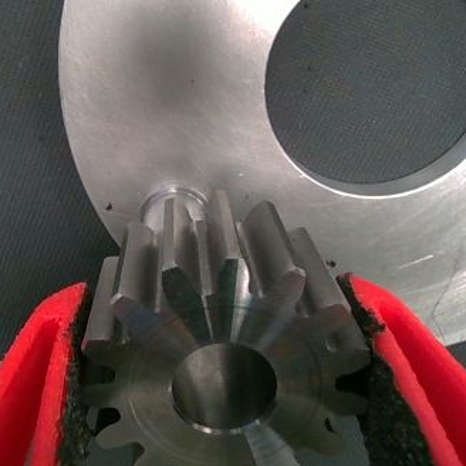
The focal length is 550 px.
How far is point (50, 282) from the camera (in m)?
0.132
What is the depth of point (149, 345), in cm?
7.8
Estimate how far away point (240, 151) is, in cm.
11.4
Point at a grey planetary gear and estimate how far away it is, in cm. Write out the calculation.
Pixel: (225, 333)
Opposite edges: (83, 344), (365, 344)
Span in pixels = 365 - 83 = 282 px
True span ≈ 4.0 cm
Distance from the camera = focal length × true span / span in pixels = 550 × 4.0 / 282 = 7.8 cm
